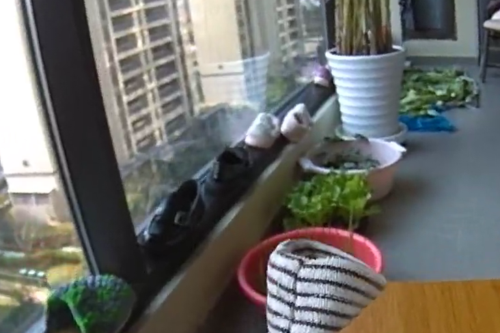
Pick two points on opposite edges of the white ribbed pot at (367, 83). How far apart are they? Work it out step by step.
Real size ≈ 26.3 cm
Edges: (337, 96), (401, 92)
Size in pixels = √((401 − 337)² + (96 − 92)²) = 64 px
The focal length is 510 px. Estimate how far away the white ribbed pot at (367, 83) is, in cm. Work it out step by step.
Distance = focal length × real size ÷ size in pixels = 510 × 26.3 ÷ 64 = 209.6 cm
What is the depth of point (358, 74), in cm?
191.6
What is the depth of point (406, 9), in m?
3.606
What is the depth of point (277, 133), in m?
1.737
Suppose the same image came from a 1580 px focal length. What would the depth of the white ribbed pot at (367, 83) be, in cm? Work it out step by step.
Distance = focal length × real size ÷ size in pixels = 1580 × 26.3 ÷ 64 = 649.3 cm
